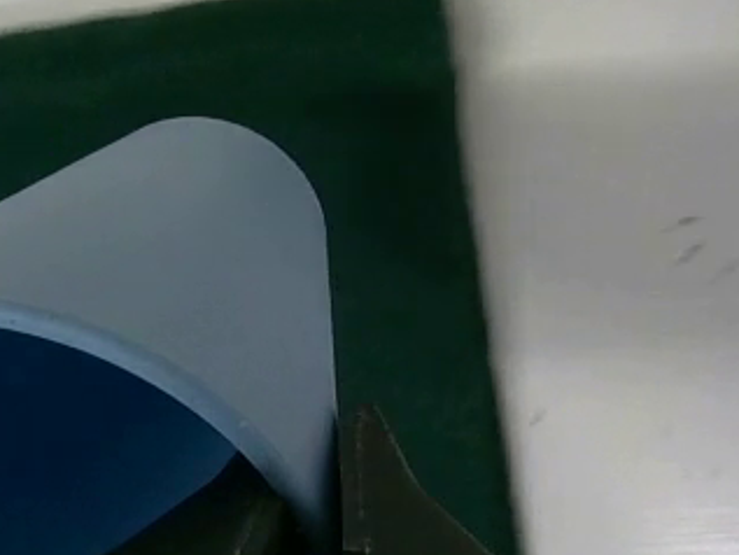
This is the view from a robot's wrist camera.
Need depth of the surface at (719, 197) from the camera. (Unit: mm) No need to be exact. 317 mm.
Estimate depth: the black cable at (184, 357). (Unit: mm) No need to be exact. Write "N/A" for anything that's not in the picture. N/A
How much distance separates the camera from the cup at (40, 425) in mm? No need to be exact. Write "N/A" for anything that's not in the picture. 167 mm.
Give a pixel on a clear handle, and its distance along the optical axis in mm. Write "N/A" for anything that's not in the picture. N/A
